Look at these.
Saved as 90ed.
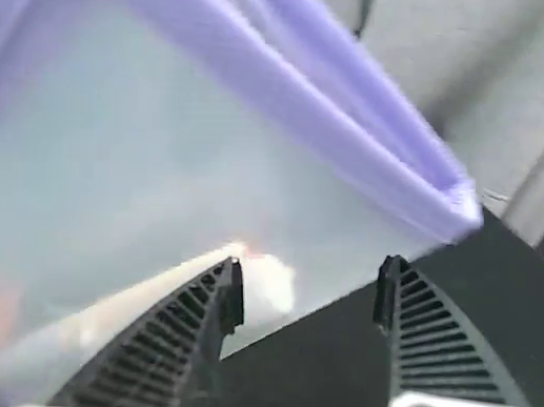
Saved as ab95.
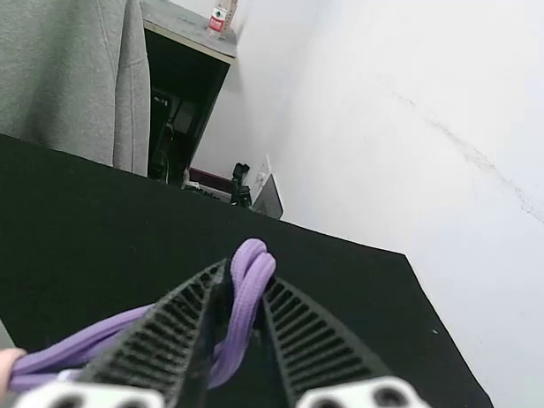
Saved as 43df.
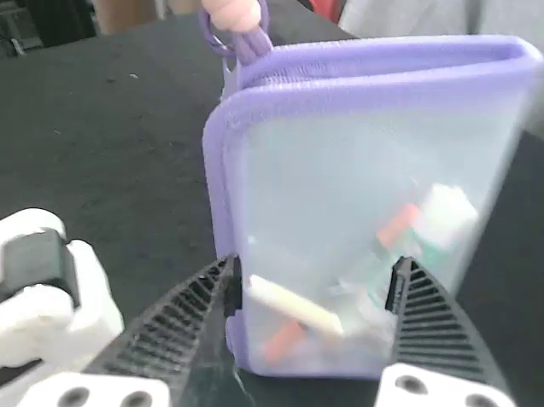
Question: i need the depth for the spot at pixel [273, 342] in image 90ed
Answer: 322 mm

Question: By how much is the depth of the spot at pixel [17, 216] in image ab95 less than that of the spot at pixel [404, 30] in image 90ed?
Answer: 153 mm

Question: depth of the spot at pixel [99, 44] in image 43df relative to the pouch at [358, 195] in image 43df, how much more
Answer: 438 mm

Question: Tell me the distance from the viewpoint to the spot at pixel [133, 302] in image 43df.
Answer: 313 mm

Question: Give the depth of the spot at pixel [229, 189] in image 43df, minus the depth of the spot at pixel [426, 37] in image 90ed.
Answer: -441 mm

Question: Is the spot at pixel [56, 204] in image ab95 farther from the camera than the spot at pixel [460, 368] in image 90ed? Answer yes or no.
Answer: yes

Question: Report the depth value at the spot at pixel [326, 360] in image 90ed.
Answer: 325 mm

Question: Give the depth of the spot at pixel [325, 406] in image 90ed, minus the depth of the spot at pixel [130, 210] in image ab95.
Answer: -238 mm

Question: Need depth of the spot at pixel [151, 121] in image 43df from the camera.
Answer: 478 mm

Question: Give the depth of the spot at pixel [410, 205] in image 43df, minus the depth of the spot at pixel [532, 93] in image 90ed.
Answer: -443 mm

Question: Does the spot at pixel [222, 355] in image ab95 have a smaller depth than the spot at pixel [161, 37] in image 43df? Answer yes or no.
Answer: yes

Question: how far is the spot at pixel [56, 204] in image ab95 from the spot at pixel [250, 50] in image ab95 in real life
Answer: 1533 mm

